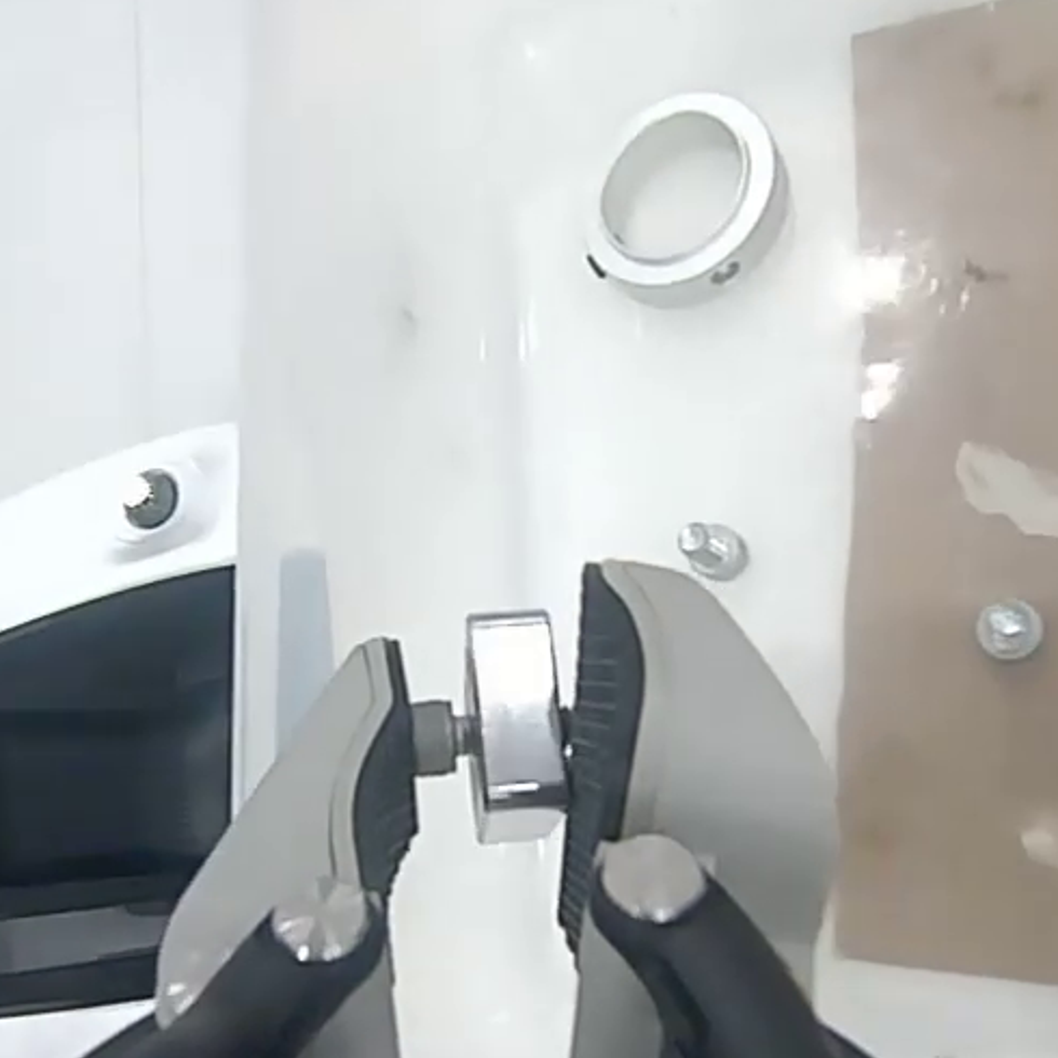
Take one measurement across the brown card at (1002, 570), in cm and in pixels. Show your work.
Actual span ≈ 21.3 cm
Opposite edges: (1002, 3), (1002, 977)
Span in pixels = 977 − 3 = 974 px
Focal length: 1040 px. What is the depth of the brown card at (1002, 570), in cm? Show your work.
Distance = focal length × actual span / span in pixels = 1040 × 21.3 / 974 = 22.7 cm
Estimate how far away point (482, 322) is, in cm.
28.0
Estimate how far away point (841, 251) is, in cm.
24.0
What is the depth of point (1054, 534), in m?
0.213
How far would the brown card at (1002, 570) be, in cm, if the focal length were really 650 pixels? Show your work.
Distance = focal length × actual span / span in pixels = 650 × 21.3 / 974 = 14.2 cm
